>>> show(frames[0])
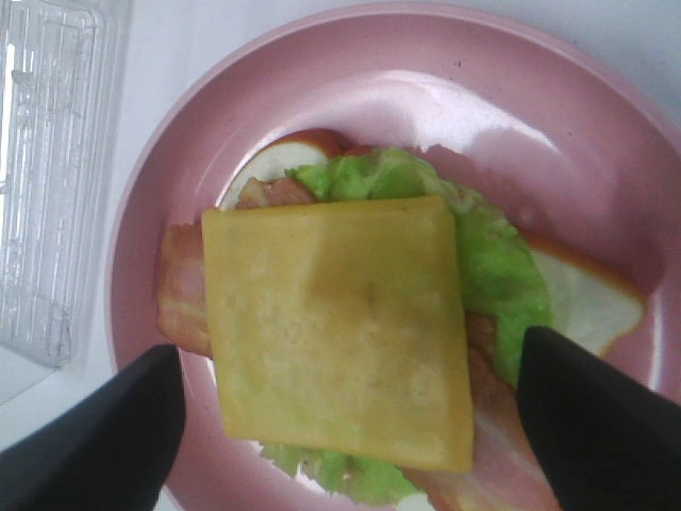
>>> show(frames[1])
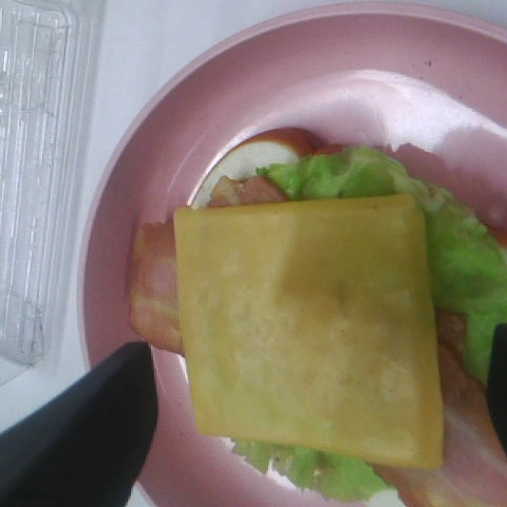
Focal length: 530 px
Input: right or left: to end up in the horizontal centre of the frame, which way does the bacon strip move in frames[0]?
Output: Left.
